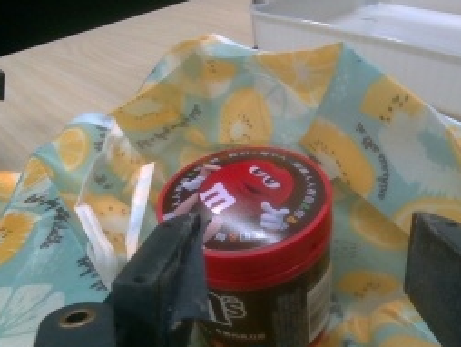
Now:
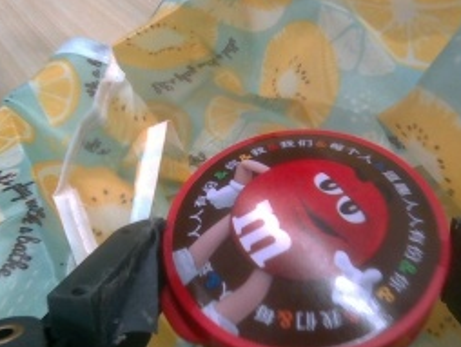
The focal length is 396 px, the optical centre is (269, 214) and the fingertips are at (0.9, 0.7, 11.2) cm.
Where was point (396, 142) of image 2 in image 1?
[310, 156]
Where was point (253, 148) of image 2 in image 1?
[211, 159]
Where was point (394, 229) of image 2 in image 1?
[297, 189]
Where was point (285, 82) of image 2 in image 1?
[236, 129]
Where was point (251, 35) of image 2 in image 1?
[209, 101]
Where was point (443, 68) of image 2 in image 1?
[326, 101]
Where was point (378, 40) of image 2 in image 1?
[293, 94]
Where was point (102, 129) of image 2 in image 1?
[108, 168]
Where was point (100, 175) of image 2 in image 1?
[106, 199]
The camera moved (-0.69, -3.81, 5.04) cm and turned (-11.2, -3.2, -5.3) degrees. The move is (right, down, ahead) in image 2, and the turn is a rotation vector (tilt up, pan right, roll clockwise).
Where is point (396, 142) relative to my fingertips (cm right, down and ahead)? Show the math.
Same point in image 1: (310, 156)
Lens distortion: small
Without the rotation = (310, 156) rotated by (11.2, 3.2, 5.3) degrees = (344, 78)
Disparity in y = 78 - 142 = -64 px
Pixels from centre = 78 - 214 = -136 px
Depth = (focal length × move down - pixels from centre × move ahead) / disparity = (396 × (-3.81) - (-136) × 5.04) / (-64) = (-1508.76 - (-685.44)) / (-64) = -823.32 / (-64) = 12.9 cm
Right of the camera = (x - centre x) × depth / focal length = (396 - 269) × 12.9 / 396 = 4.1 cm
Down from the camera = (y - centre y) × depth / focal length = (142 - 214) × 12.9 / 396 = -2.3 cm
From the fingertips = (right, down, depth) - fingertips = (4.1, -2.3, 12.9) - (0.9, 0.7, 11.2) = (3.2, -3.0, 1.7) cm
If I closed now, would that point be between the fingertips? no
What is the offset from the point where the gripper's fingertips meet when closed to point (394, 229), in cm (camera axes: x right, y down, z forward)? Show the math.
Same point in image 1: (297, 189)
Lens distortion: small
Without the rotation = (297, 189) rotated by (11.2, 3.2, 5.3) degrees = (327, 113)
Disparity in y = 113 - 229 = -116 px
Pixels from centre = 113 - 214 = -101 px
Depth = (focal length × move down - pixels from centre × move ahead) / disparity = (396 × (-3.81) - (-101) × 5.04) / (-116) = (-1508.76 - (-509.04)) / (-116) = -999.72 / (-116) = 8.6 cm
Right of the camera = (x - centre x) × depth / focal length = (394 - 269) × 8.6 / 396 = 2.7 cm
Down from the camera = (y - centre y) × depth / focal length = (229 - 214) × 8.6 / 396 = 0.3 cm
From the fingertips = (right, down, depth) - fingertips = (2.7, 0.3, 8.6) - (0.9, 0.7, 11.2) = (1.8, -0.4, -2.6) cm
If I closed now, would that point be between the fingertips? maybe
